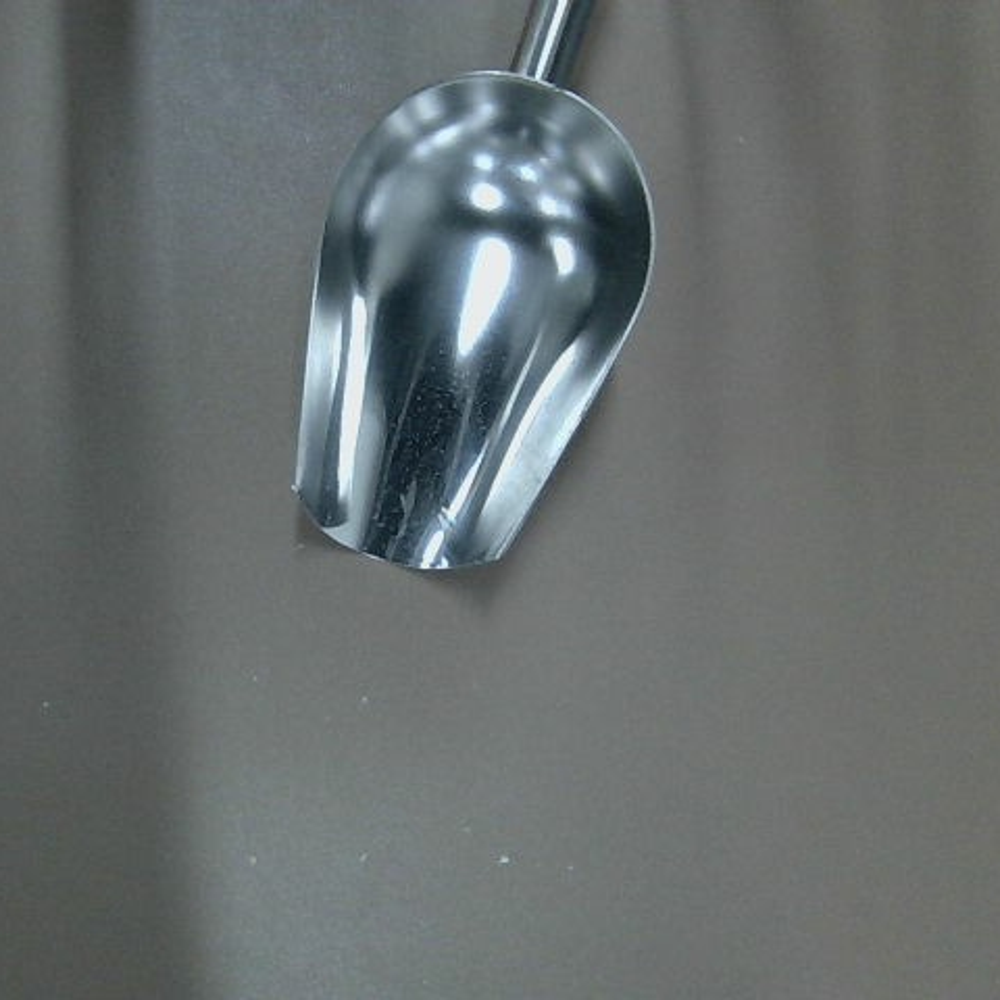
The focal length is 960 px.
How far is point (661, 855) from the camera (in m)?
0.32
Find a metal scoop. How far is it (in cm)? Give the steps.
Location: (488, 248)
Edge pixels: (321, 247), (636, 310)
Size in the image = sqrt((636 - 321)**2 + (310 - 247)**2) = 321 px
Real size ~ 9.5 cm
Distance from the camera = focal length * real size / size in the image = 960 * 9.5 / 321 = 28.4 cm
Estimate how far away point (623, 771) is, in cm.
32.0
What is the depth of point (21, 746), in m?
0.31
